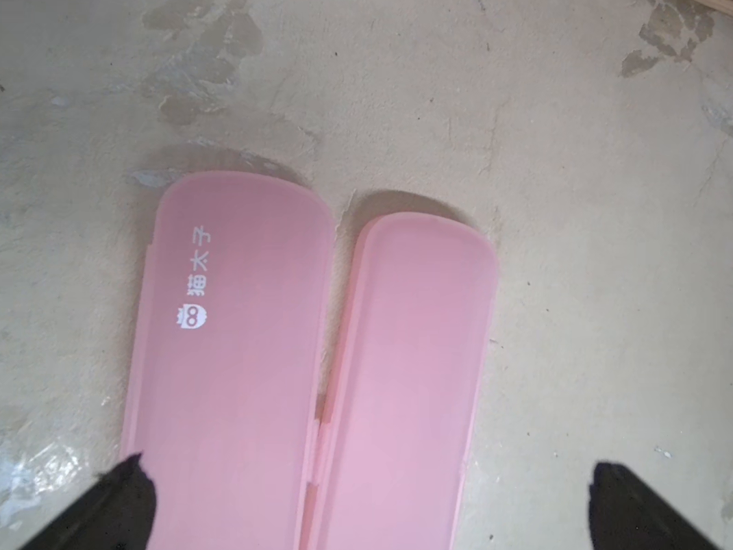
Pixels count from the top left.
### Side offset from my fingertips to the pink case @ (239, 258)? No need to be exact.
Compared with the fingertips, the pink case @ (239, 258) sits off to the side by 57 mm to the left.

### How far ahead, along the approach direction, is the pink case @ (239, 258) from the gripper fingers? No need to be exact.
For the fingertips to be even with the pink case @ (239, 258), the arm must advance 100 mm.

